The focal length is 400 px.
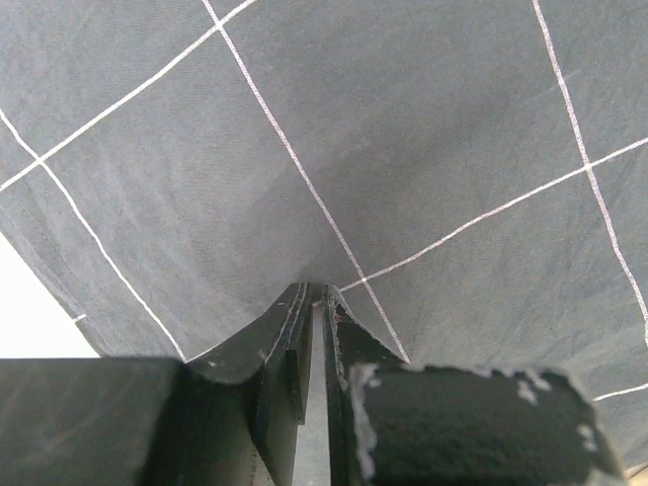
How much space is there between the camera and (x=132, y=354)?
0.583 feet

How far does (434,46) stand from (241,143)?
0.07 meters

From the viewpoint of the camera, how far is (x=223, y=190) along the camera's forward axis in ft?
0.48

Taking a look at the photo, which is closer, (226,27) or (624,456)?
(226,27)

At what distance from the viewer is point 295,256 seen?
15.2 cm

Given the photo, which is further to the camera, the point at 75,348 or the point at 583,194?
the point at 75,348

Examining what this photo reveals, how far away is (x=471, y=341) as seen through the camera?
0.16 m

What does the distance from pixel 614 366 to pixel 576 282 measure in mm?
42

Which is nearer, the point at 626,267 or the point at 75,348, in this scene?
the point at 626,267

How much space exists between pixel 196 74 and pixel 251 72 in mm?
19

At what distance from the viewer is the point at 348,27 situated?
0.12 metres

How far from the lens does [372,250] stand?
149 mm

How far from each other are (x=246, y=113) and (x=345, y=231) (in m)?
0.05

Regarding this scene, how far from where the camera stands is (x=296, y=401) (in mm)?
107

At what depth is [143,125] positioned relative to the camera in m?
0.14

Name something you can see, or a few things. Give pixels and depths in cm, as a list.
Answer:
- cloth [405,152]: 13.6 cm

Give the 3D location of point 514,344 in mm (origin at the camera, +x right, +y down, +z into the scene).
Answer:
(75, 39, 158)

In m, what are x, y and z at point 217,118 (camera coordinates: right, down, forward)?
(-0.039, -0.044, 0.137)
